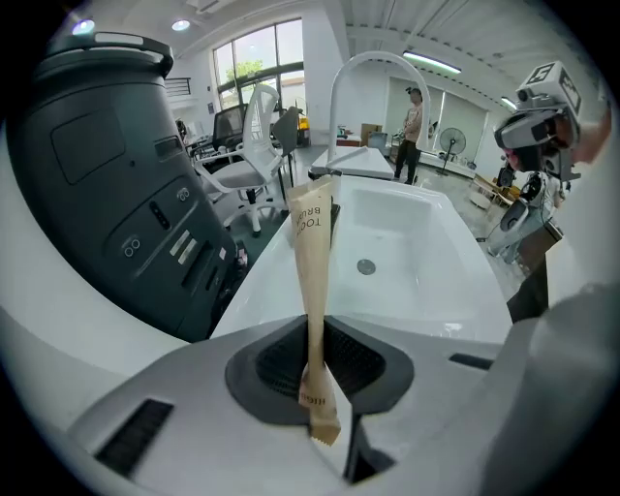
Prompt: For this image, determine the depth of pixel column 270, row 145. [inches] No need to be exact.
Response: 37 in.

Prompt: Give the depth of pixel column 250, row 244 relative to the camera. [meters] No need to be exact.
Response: 0.95 m.

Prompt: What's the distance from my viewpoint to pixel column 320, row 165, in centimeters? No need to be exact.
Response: 67 cm.

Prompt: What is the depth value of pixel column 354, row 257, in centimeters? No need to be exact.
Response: 45 cm.

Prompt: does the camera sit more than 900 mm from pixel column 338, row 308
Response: No.

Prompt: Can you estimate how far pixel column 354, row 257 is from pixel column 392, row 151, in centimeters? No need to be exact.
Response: 530 cm.

